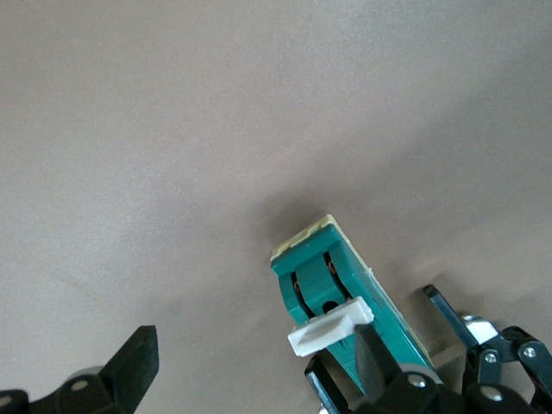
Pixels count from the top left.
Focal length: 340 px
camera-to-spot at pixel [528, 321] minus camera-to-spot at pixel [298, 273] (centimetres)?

By about 3.0 cm.

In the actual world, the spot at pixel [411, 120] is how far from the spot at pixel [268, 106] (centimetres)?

Best guess: 8.2 cm.

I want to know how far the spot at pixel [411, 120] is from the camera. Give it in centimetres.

The spot at pixel [411, 120] sits about 18.8 cm away.

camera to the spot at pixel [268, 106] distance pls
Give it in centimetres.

The depth is 19.2 cm.

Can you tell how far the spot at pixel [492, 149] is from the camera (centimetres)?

18.9 cm, roughly.

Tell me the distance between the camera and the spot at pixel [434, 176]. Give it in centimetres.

I'd estimate 19.5 cm.

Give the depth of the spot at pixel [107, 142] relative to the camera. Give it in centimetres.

The camera is 20.3 cm from the spot at pixel [107, 142].

